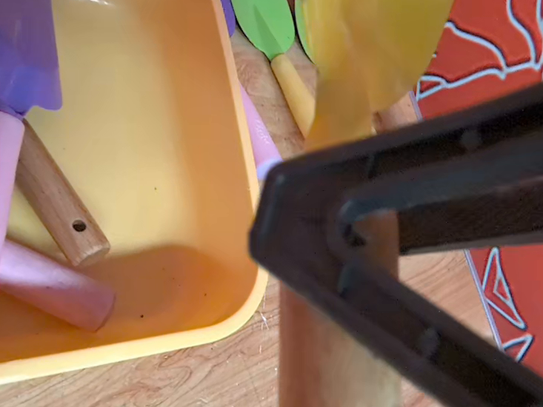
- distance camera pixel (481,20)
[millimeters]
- 621 mm
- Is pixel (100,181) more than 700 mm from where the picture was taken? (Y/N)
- N
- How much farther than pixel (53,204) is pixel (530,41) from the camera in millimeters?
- 298 mm
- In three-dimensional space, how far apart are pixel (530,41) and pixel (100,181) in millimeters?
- 506 mm
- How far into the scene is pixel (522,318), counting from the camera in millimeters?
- 613 mm
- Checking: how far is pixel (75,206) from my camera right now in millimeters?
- 285 mm
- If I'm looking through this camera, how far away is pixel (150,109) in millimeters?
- 366 mm
